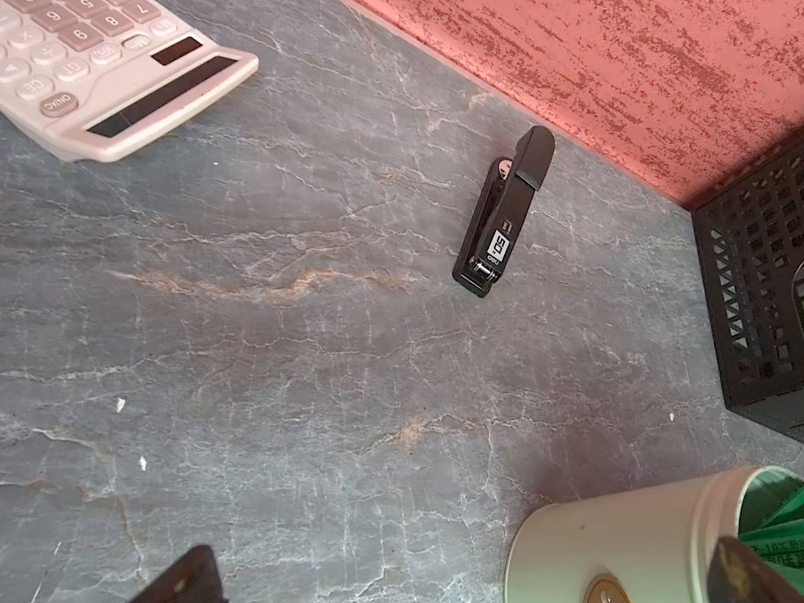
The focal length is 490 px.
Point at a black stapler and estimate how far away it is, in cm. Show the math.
Location: (515, 176)
Edges: (467, 287), (537, 125)
Apparent span = √((537 - 467)² + (287 - 125)²) = 176 px
True span ≈ 14.6 cm
Distance from the camera = focal length · true span / apparent span = 490 · 14.6 / 176 = 40.6 cm
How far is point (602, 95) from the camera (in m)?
0.554
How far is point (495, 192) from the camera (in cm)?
44.5
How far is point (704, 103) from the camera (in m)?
0.548
